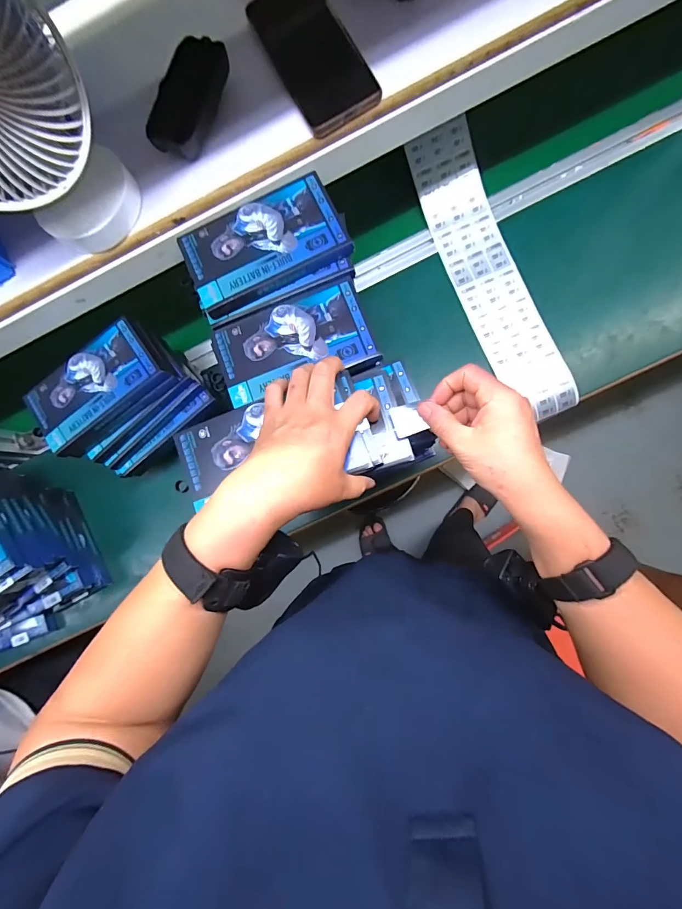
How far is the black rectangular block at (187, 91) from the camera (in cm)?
36.4
